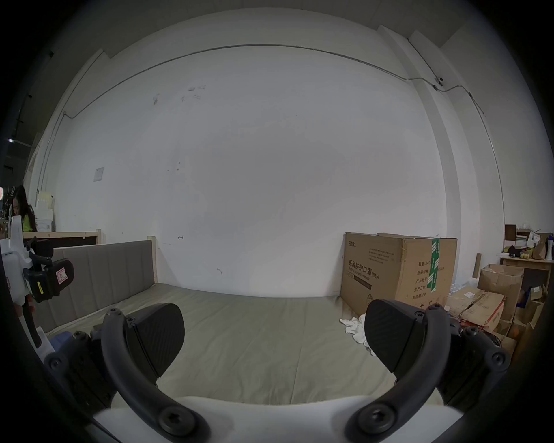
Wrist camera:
<question>Is the distance from the camera to the point at (244, 313) greater than the distance to the point at (336, 124)?</question>
<answer>No.</answer>
<question>Depth of the point at (262, 260) from the viewer?</question>
<answer>Depth: 1.137 meters.</answer>
<question>From the camera, how far is the point at (311, 200)?</question>
<answer>The point at (311, 200) sits about 1.156 meters away.</answer>
<question>Tell me the distance from the viewpoint to the point at (162, 131).</question>
<answer>1.142 meters or so.</answer>
<question>Please tell me the depth of the point at (312, 155) as seen from the camera.</question>
<answer>It's about 1.164 meters away.</answer>
<question>Can you tell how far the point at (258, 192) is from the camera?</question>
<answer>Roughly 1.148 meters from the viewpoint.</answer>
